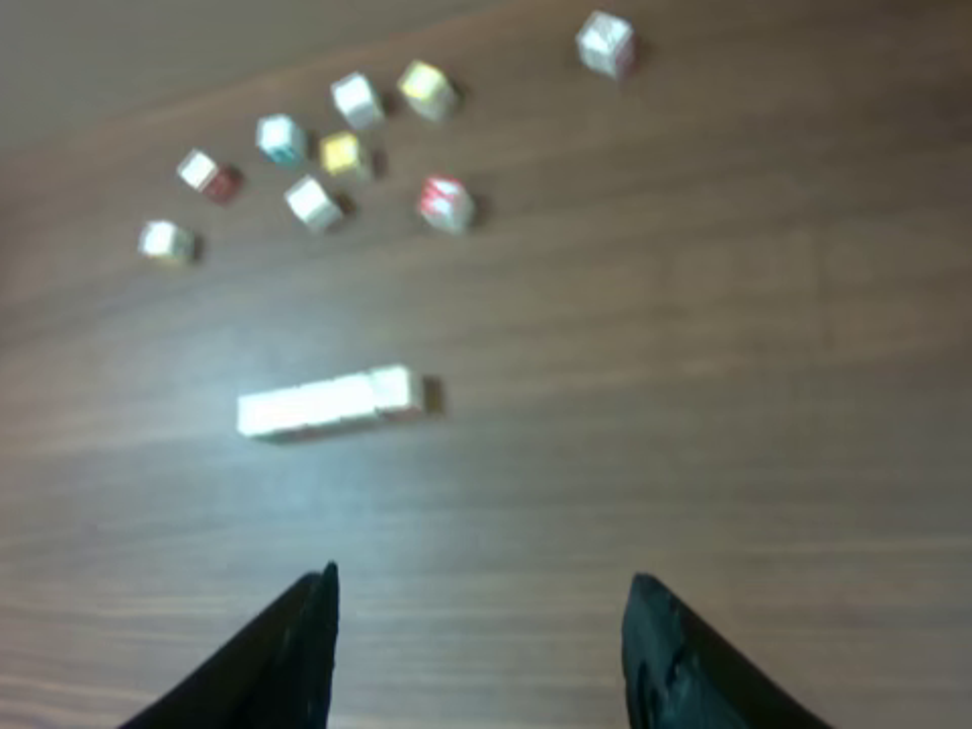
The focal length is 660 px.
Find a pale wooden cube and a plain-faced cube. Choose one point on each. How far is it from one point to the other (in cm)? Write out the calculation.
Pale wooden cube: at (316, 211), depth ≈ 57.4 cm
Plain-faced cube: at (357, 100), depth ≈ 59.3 cm
Difference in the image plane ≈ 11.0 cm
Depth difference = 59.3 - 57.4 = 1.9 cm
Distance = √(difference in the image plane² + depth difference²) = √(11.0² + 1.9²) = 11.2 cm
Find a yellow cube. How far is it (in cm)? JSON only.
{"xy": [345, 158], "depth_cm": 57.7}
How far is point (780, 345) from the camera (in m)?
0.450
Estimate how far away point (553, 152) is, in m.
0.548
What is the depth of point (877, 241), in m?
0.449
